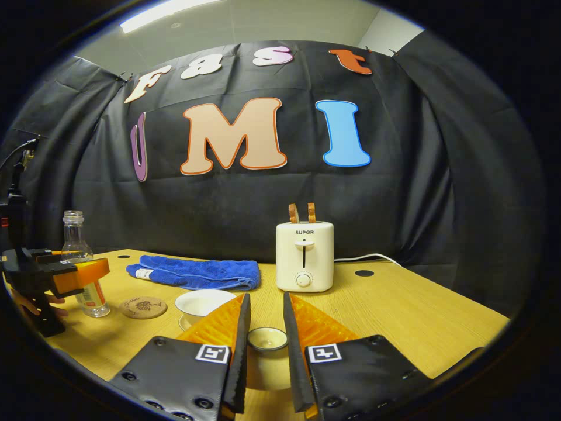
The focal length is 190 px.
**Suppose a robot must pull the blue towel at (x=187, y=273), not push it, so it ends up further off-centre in the image. Which side of the blue towel at (x=187, y=273) should the gripper hold, left or right?**
left

**To push the blue towel at (x=187, y=273) off the nearer of the photo's left and right edges, which side of it do I poke, left or right?**
right

